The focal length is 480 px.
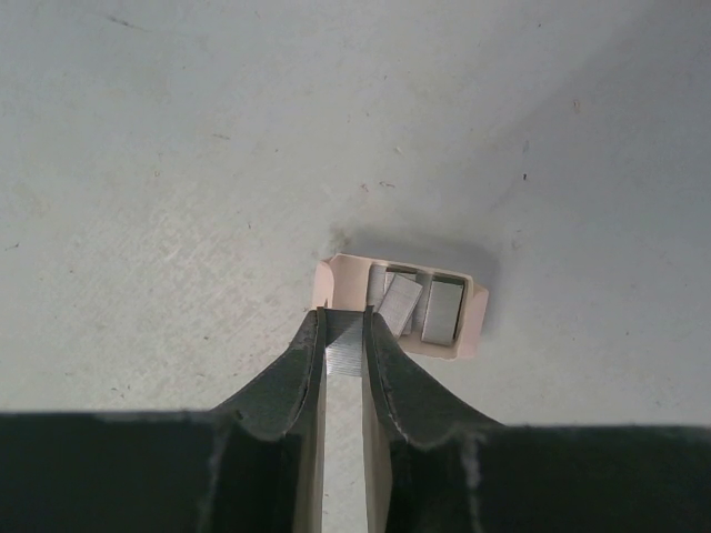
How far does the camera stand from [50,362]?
0.791 feet

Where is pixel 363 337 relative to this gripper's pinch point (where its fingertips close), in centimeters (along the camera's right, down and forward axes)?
(0.5, 0.2, -1.9)

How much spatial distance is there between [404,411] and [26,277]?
0.750 feet

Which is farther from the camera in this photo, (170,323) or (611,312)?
(170,323)

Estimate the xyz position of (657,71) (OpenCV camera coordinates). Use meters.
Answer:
(0.103, -0.067, 0.164)

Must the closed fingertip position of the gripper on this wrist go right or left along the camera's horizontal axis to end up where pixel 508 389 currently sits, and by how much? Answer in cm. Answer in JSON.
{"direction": "right", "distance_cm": 6.8}

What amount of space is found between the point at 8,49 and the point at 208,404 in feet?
0.588

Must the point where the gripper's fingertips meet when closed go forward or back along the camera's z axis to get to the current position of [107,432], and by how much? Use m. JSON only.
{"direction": "back", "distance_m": 0.117}

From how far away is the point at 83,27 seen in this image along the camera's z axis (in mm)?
192

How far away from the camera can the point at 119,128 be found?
7.91 inches

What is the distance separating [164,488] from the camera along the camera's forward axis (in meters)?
0.030

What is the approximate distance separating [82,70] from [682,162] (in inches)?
9.29

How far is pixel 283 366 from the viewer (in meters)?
0.098

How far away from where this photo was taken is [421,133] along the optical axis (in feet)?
0.597

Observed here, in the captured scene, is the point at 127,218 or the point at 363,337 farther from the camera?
the point at 127,218

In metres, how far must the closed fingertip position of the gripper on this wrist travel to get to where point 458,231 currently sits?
0.067

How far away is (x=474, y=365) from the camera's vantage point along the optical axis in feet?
0.669

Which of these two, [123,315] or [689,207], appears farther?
[123,315]

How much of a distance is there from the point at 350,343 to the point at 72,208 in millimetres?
154

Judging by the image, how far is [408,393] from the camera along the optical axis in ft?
0.275

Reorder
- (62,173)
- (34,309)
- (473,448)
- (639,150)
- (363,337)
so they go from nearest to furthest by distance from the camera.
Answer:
(473,448) < (363,337) < (639,150) < (62,173) < (34,309)

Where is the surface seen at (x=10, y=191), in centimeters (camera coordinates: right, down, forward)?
(-15.9, -3.5, 21.8)

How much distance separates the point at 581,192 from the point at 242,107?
0.134 m

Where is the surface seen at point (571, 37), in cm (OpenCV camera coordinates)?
(7.5, -7.9, 16.5)

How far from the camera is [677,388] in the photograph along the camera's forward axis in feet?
0.631

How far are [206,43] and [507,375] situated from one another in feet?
0.596

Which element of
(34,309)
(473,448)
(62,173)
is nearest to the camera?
(473,448)
